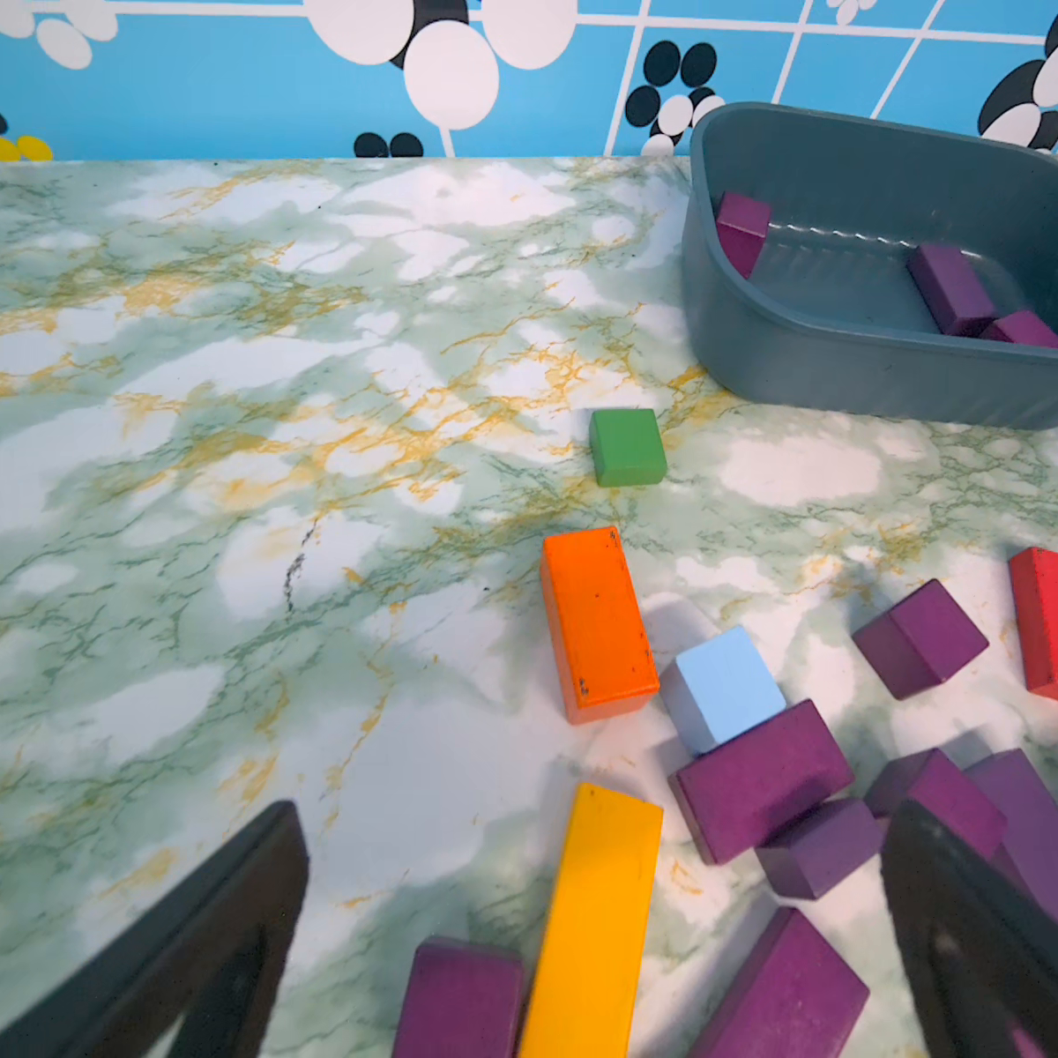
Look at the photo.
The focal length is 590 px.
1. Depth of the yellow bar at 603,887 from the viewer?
It's about 182 mm away.
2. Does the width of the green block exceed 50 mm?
No
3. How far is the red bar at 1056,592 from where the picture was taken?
Somewhere near 259 mm.
